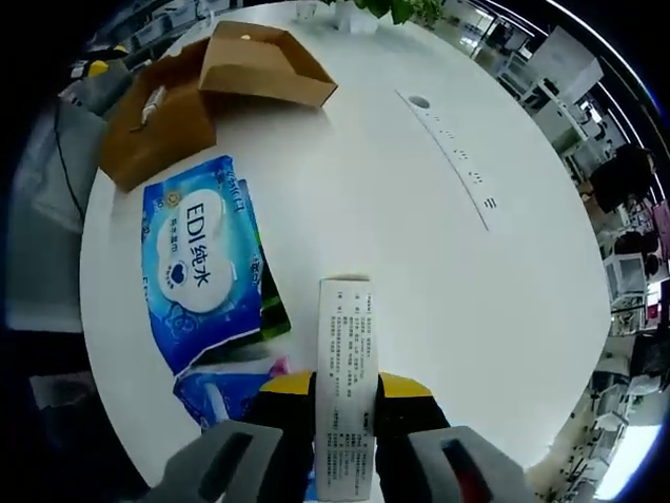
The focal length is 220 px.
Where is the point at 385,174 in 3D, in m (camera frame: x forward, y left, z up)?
(0.239, -0.056, 0.089)

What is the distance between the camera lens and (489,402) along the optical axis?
0.555 ft

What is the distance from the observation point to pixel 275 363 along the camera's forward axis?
135mm

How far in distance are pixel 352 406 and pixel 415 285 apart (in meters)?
0.149

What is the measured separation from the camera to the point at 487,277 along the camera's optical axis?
216 millimetres

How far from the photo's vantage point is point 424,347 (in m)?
0.185

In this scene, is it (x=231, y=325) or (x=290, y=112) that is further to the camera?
(x=290, y=112)

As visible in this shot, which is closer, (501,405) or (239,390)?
(239,390)

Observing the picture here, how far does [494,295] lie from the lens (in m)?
0.211

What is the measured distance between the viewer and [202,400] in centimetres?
10.3

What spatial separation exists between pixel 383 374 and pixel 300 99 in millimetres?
282

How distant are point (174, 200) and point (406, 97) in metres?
0.376

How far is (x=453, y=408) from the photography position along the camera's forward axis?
0.544 ft

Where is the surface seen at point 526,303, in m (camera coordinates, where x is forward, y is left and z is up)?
(0.214, -0.260, -0.065)

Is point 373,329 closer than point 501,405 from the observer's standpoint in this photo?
Yes

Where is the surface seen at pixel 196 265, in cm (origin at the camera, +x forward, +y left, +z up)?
(15.4, 11.1, -0.9)

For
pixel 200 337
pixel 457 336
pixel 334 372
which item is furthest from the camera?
pixel 457 336

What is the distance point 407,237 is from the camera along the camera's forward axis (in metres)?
0.218

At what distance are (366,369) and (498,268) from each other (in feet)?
0.785

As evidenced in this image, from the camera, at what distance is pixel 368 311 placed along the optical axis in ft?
0.298

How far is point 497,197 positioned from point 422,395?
12.31 inches

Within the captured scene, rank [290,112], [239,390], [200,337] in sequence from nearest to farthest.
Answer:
1. [239,390]
2. [200,337]
3. [290,112]

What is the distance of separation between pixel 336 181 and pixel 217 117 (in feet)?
0.700
